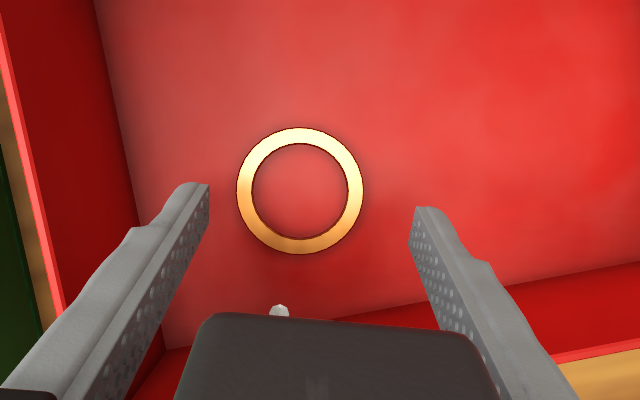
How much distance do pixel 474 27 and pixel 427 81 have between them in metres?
0.038

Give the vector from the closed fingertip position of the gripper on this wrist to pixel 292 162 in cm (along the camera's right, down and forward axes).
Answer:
(-1.2, -2.6, 6.9)

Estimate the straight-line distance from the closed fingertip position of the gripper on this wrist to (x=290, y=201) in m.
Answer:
0.071

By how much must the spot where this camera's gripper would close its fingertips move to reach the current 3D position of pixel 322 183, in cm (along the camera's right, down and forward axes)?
(0.4, -1.4, 7.0)

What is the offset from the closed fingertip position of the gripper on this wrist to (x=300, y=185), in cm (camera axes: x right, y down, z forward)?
(-0.7, -1.3, 7.0)

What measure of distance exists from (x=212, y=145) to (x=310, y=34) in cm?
7.8

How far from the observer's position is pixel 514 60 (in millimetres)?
239

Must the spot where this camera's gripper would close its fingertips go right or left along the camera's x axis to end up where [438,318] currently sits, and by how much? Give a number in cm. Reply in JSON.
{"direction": "right", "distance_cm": 3.8}

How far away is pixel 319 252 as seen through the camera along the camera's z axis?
0.241 metres

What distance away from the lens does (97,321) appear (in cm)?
9.0

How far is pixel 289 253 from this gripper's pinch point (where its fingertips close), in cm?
7.3

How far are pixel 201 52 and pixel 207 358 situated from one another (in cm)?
21.6

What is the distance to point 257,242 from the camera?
23.9cm

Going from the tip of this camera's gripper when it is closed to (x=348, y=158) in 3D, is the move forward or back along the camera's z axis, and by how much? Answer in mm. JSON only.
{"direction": "forward", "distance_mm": 66}

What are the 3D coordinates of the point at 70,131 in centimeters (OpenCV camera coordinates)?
(-10.0, -2.8, 17.9)

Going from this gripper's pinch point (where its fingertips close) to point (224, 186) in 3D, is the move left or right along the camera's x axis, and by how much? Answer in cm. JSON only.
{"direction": "left", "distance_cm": 4.8}

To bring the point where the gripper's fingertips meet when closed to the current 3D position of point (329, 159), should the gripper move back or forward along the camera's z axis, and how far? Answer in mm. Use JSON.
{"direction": "forward", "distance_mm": 69}

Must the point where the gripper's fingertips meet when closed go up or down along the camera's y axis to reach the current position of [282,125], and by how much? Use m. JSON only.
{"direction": "up", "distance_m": 0.045}

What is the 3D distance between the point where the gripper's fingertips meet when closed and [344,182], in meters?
0.074

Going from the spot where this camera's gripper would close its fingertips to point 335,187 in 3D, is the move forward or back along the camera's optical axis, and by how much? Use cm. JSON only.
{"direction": "forward", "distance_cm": 7.0}
